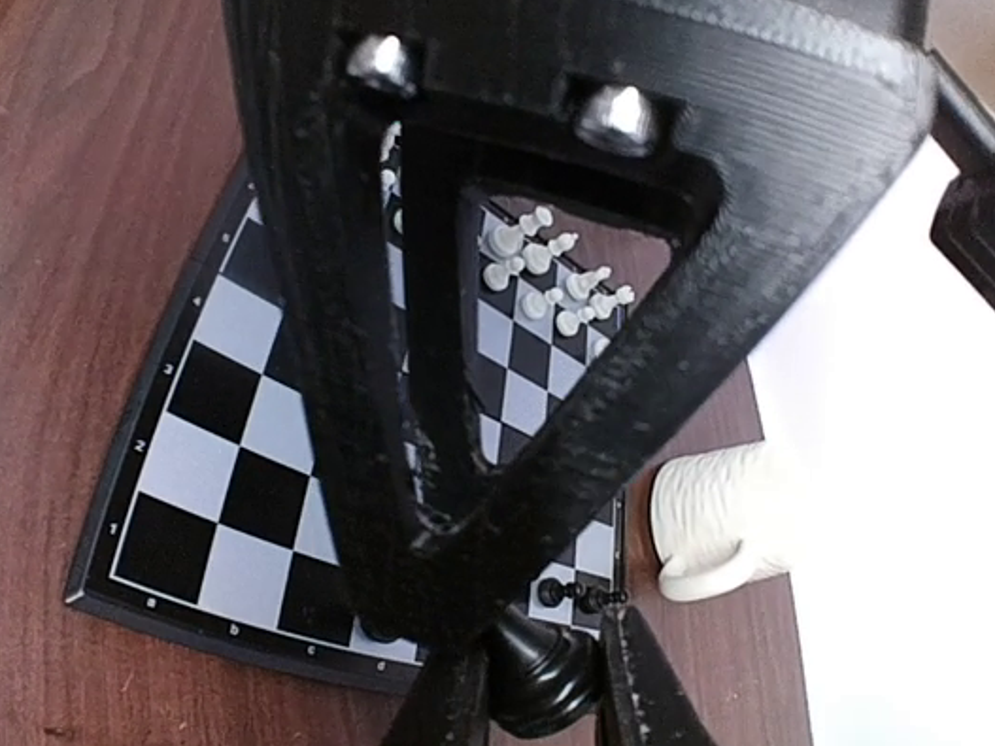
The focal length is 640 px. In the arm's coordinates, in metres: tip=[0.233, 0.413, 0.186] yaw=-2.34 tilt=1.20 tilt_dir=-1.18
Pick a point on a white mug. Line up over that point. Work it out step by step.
White mug: pixel (725, 508)
Going straight down, the gripper lands at: (542, 639)
Offset right in the image ≈ 0.277 m
Offset up in the image ≈ 0.096 m
Image right, in the arm's axes = (cos(yaw), sin(yaw)) = (cos(-2.34), sin(-2.34)) = (-0.696, -0.718)
Image up, in the arm's axes = (-sin(yaw), cos(yaw)) = (0.718, -0.696)
Move = offset right * image right + offset up * image up = 0.277 * (-0.696, -0.718) + 0.096 * (0.718, -0.696) = (-0.124, -0.266) m
Goal = tip + move = (0.233, 0.413) + (-0.124, -0.266) = (0.109, 0.147) m
Distance to move = sqrt((-0.124)^2 + (-0.266)^2) = 0.293 m
Lined up before moving (within 0.02 m)? 0.293 >= 0.02, so no
